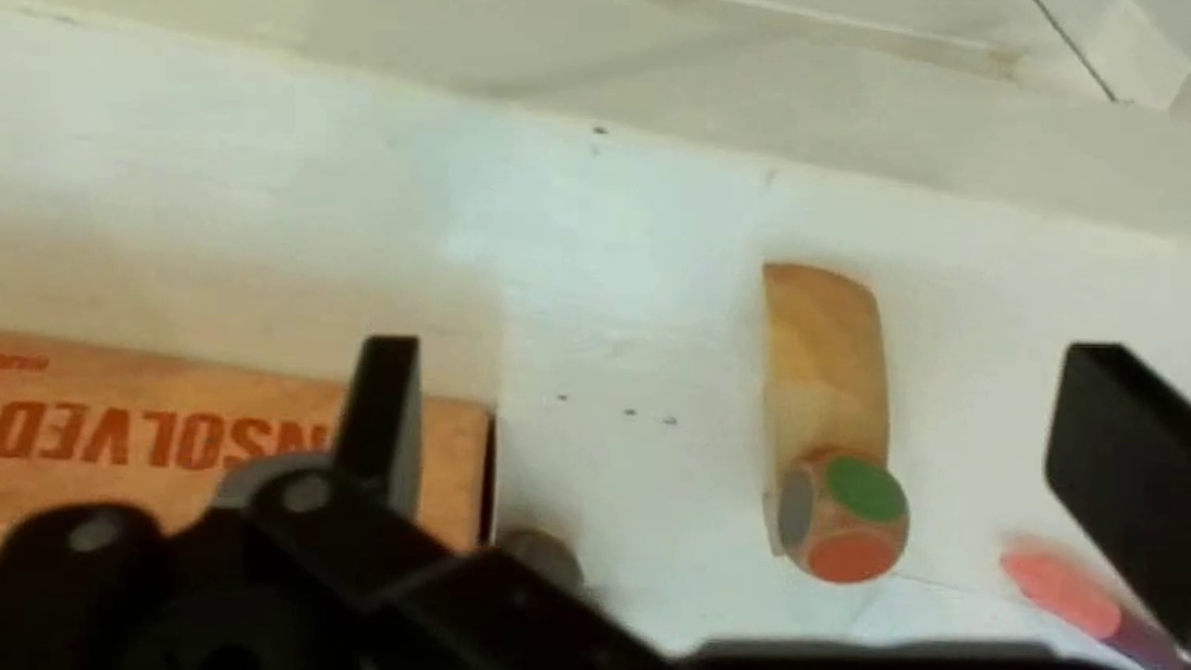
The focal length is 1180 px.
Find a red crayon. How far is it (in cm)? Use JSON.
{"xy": [1056, 588], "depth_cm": 29.0}
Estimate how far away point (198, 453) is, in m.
0.238
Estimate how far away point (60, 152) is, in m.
0.228
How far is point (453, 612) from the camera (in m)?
0.090
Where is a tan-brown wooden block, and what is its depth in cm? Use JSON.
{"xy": [828, 355], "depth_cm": 23.3}
